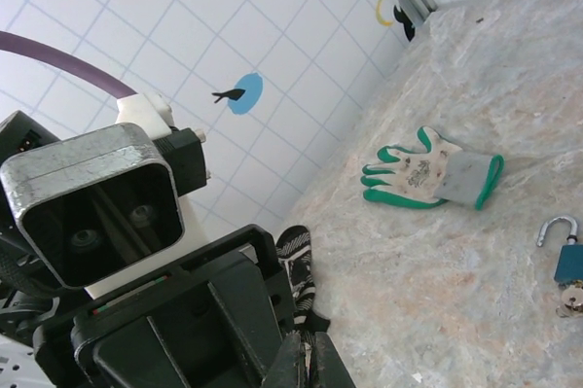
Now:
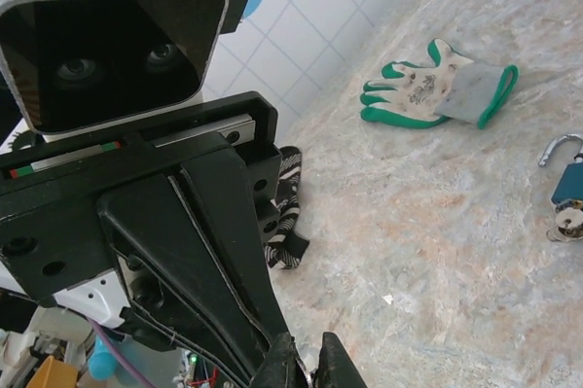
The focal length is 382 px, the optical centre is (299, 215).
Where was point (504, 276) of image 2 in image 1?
[524, 352]
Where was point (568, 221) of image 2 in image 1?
[573, 299]
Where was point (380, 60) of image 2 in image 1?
[373, 142]
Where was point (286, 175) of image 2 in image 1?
[298, 254]
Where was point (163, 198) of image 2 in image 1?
moved
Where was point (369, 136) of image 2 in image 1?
[374, 215]
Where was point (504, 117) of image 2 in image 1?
[497, 199]
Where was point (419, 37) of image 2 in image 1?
[406, 122]
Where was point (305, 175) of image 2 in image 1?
[316, 253]
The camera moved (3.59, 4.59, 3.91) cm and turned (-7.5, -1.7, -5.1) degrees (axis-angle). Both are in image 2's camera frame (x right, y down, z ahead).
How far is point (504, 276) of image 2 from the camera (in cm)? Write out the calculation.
In image 1: (524, 352)
Lens distortion: small
Without the rotation = (524, 352) rotated by (7.5, 1.7, 5.1) degrees = (519, 319)
Shift in y = 319 - 276 = 43 px
Pixels from centre = 319 - 215 = 104 px
Depth = (focal length * move down - pixels from centre * move ahead) / shift = (382 * 4.59 - 104 * 3.91) / 43 = (1753.38 - 406.64) / 43 = 1346.74 / 43 = 31.3 cm
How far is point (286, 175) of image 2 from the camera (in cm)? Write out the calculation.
In image 1: (298, 254)
Lens distortion: small
Without the rotation = (298, 254) rotated by (7.5, 1.7, 5.1) degrees = (308, 204)
Shift in y = 204 - 175 = 29 px
Pixels from centre = 204 - 215 = -11 px
Depth = (focal length * move down - pixels from centre * move ahead) / shift = (382 * 4.59 - (-11) * 3.91) / 29 = (1753.38 - (-43.01)) / 29 = 1796.39 / 29 = 61.9 cm
